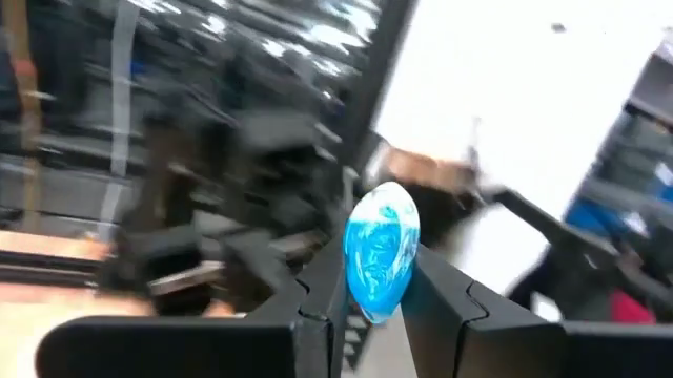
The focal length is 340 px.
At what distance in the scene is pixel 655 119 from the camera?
323.6 centimetres

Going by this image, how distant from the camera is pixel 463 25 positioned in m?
2.933

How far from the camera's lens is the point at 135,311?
66.1 centimetres

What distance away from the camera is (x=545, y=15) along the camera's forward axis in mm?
2920

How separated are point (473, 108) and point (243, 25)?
231.1cm

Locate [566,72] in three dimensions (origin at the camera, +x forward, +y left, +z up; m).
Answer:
(3.013, -2.025, 1.070)

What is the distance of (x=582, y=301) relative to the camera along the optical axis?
144.0 centimetres

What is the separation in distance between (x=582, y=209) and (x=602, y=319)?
245.4 centimetres

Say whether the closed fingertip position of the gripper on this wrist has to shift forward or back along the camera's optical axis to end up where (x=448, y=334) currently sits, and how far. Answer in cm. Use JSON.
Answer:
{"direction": "back", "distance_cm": 4.7}

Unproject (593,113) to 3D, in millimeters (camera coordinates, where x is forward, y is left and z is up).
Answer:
(3070, -2314, 717)

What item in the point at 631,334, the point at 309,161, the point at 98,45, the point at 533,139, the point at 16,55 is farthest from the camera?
the point at 533,139

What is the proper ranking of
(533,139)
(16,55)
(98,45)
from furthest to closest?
(533,139)
(98,45)
(16,55)

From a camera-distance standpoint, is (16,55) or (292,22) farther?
(292,22)

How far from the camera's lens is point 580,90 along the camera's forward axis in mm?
3032

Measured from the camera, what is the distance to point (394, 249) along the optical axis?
86 mm

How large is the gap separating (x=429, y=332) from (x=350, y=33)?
3781mm

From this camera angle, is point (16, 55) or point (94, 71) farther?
point (94, 71)

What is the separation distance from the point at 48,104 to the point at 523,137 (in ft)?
12.993

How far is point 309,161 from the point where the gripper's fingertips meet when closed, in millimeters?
152

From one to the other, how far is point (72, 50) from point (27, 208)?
4.337ft

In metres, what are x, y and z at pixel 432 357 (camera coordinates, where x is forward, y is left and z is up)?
(0.071, -0.019, -0.034)

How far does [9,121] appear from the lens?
6.941ft

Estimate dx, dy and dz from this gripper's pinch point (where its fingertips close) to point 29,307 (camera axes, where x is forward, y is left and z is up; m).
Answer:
(0.487, 0.558, -0.184)

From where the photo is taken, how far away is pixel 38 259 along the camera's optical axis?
692mm

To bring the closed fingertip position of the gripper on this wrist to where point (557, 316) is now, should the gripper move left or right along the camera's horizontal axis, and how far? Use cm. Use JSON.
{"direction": "right", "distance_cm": 85.7}

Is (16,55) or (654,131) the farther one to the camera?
(654,131)

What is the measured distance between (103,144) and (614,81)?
3815mm
